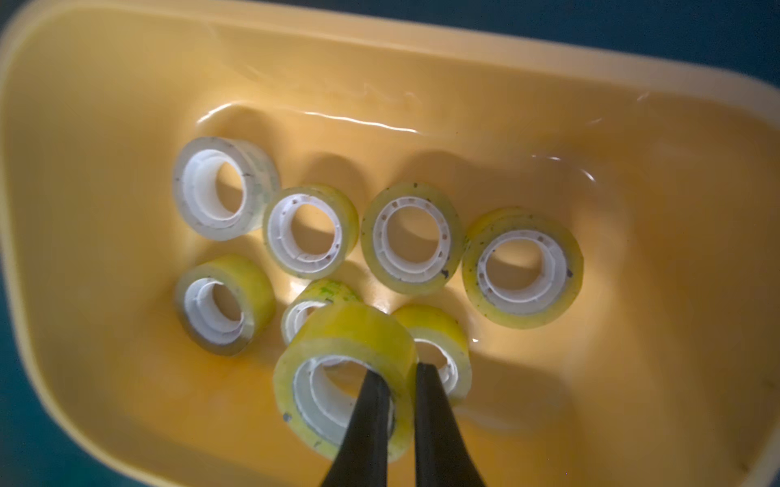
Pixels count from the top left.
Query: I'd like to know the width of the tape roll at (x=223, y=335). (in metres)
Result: approximately 0.049 metres
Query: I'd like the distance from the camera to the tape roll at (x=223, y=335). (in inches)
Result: approximately 5.8 inches
